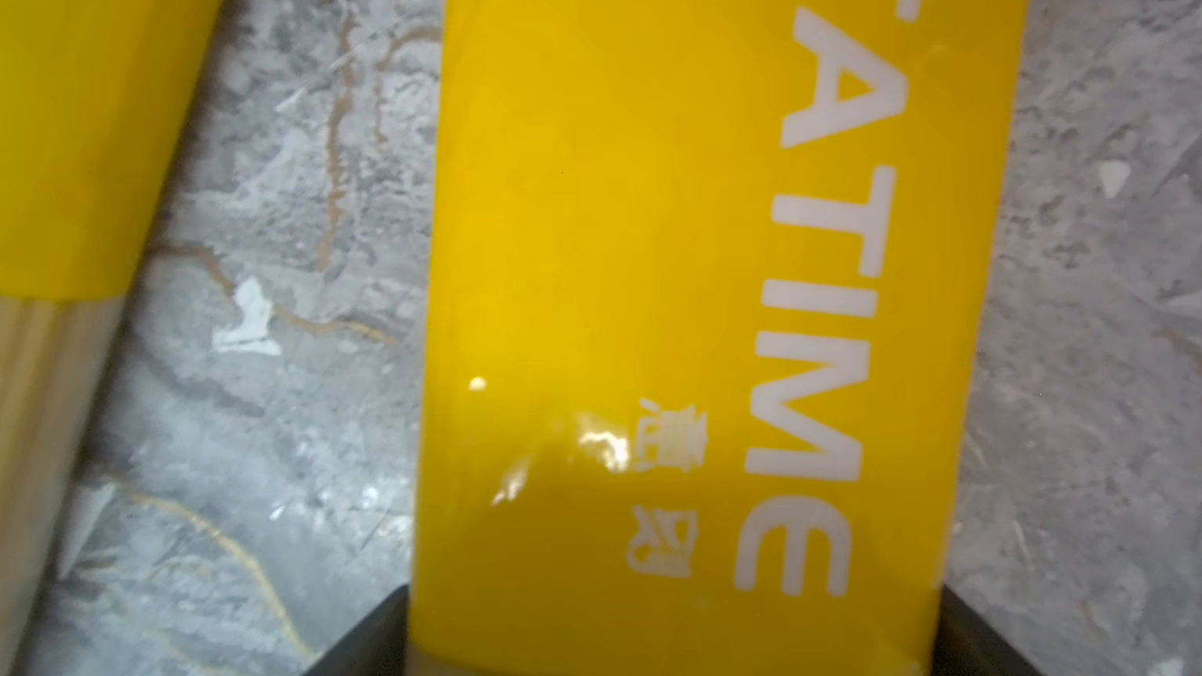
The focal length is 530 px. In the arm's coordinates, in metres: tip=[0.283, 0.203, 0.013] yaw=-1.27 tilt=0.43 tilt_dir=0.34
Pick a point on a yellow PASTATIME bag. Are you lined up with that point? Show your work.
Yellow PASTATIME bag: at (736, 30)
Going straight down, the gripper lands at: (675, 615)
Gap right in the picture ≈ 0.008 m
Gap up in the picture ≈ 0.087 m
Picture right, in the arm's axes = (cos(yaw), sin(yaw)) = (cos(-1.27), sin(-1.27)) = (0.296, -0.955)
Picture up, in the arm's axes = (-sin(yaw), cos(yaw)) = (0.955, 0.296)
Move = gap right × picture right + gap up × picture up = 0.008 × (0.296, -0.955) + 0.087 × (0.955, 0.296) = (0.085, 0.018) m
Target = tip + move = (0.283, 0.203) + (0.085, 0.018) = (0.368, 0.221) m
Distance to move = √(0.085² + 0.018²) = 0.087 m
Lined up (within 0.02 m)? 0.087 ≥ 0.02, so no
